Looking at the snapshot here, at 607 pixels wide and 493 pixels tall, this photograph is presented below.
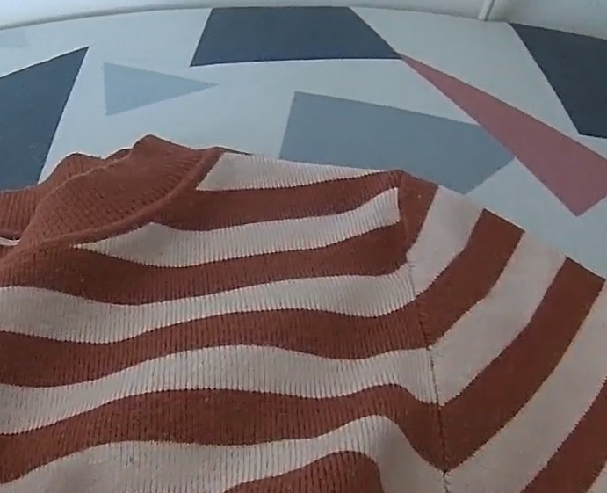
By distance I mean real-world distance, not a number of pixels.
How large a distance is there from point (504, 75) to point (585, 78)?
5.2 cm

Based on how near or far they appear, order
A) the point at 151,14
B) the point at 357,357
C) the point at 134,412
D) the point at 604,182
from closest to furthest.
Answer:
the point at 134,412, the point at 357,357, the point at 604,182, the point at 151,14

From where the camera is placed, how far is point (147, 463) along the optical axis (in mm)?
135

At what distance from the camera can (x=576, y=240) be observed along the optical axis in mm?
247

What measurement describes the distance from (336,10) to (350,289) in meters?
0.243

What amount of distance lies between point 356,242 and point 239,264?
0.044 m

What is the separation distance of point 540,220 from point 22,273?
0.193 metres

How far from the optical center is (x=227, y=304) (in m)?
0.169

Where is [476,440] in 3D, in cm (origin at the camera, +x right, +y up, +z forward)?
(4.6, -4.8, 16.0)

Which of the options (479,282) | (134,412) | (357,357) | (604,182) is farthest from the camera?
(604,182)

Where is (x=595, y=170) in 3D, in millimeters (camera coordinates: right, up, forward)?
(133, 40, 281)

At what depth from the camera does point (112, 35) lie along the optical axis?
360mm

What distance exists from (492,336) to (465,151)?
11.5 centimetres

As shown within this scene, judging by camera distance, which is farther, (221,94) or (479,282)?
(221,94)

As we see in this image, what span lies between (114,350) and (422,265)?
0.100 m

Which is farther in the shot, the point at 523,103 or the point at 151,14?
the point at 151,14

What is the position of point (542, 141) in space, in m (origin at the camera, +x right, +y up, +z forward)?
(0.112, 0.053, 0.293)

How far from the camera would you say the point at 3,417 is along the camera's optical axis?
140mm

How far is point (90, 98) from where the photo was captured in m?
0.311

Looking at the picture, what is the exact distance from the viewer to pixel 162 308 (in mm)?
165

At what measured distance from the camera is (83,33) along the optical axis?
0.364 m

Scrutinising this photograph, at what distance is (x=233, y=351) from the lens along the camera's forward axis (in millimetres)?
155

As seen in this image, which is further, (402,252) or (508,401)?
(402,252)
